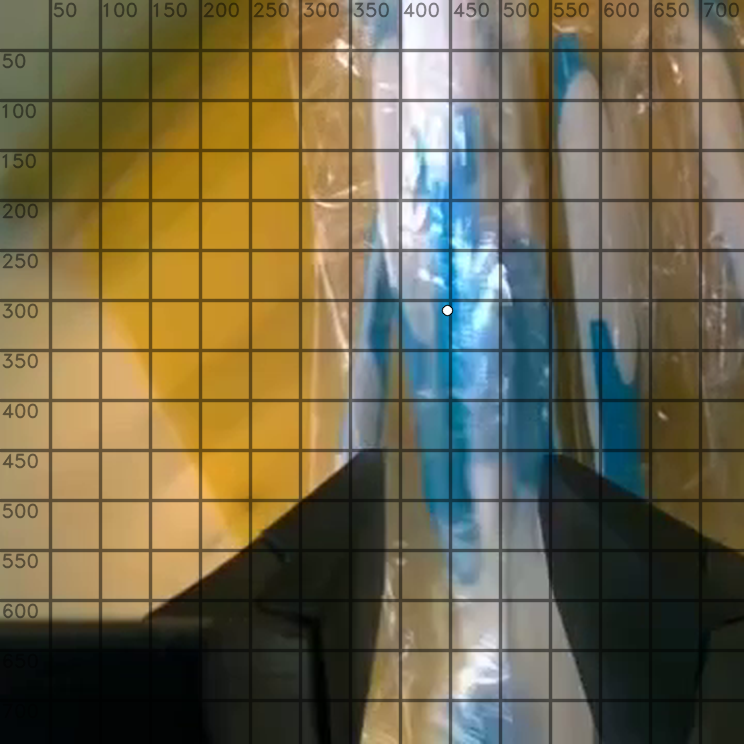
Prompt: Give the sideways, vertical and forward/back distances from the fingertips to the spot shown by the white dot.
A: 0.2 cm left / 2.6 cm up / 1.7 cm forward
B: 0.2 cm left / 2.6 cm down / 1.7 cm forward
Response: A

